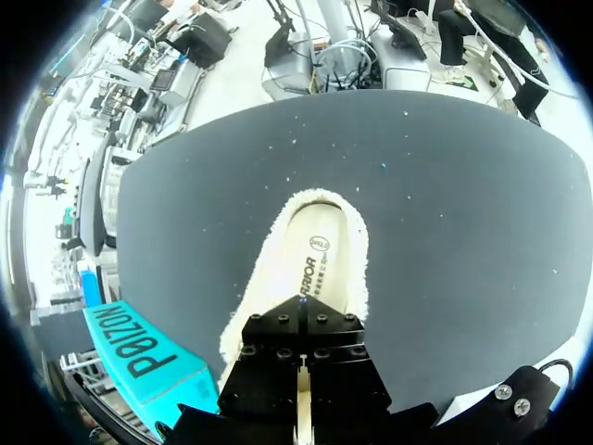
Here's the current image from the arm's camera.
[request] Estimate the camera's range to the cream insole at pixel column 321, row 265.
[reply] 5.7 inches from the camera.
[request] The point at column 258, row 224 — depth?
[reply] Approximately 8.2 inches.
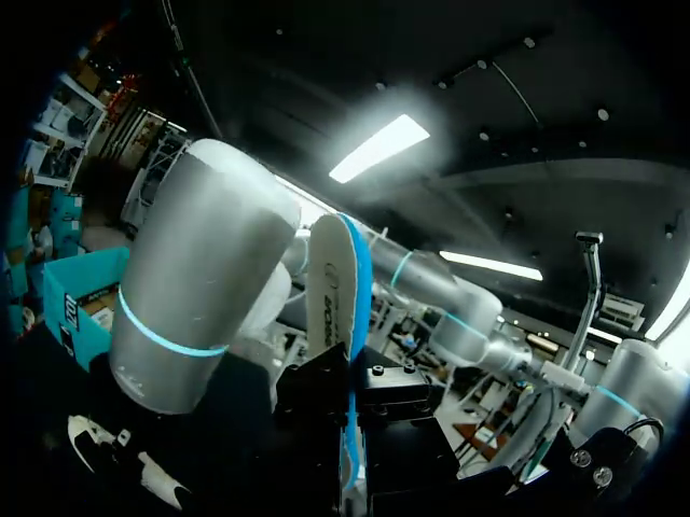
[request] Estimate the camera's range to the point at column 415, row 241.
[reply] 191.0 inches from the camera.
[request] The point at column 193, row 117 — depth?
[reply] Approximately 116.0 inches.
